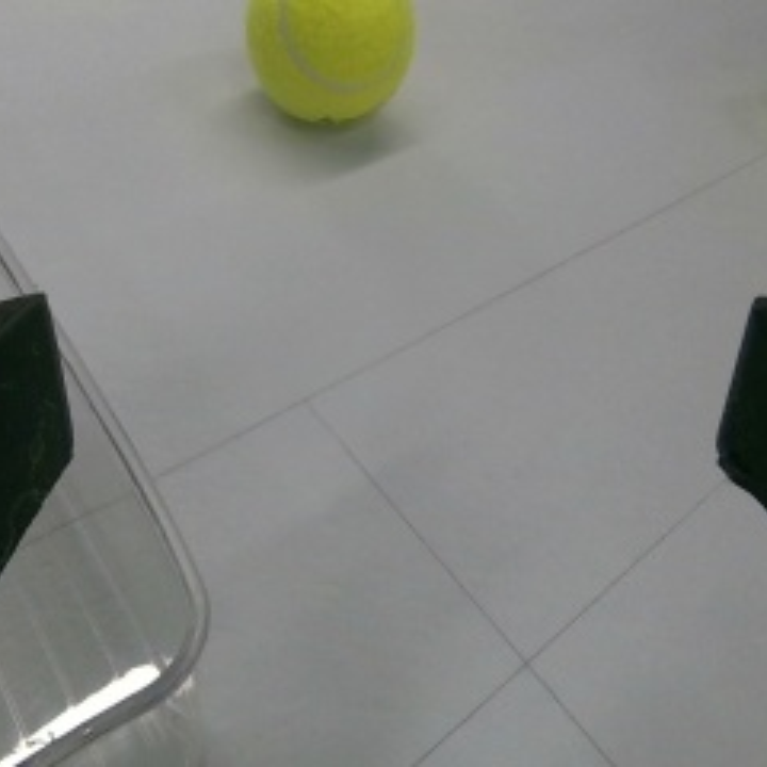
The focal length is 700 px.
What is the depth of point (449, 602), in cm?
17.2
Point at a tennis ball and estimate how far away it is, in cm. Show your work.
Location: (330, 46)
Edges: (250, 60), (410, 60)
Size in the image = 410 - 250 = 160 px
Physical size ≈ 6.1 cm
Distance = focal length × physical size / size in the image = 700 × 6.1 / 160 = 26.7 cm
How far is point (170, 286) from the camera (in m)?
0.223
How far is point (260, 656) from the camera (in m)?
0.157
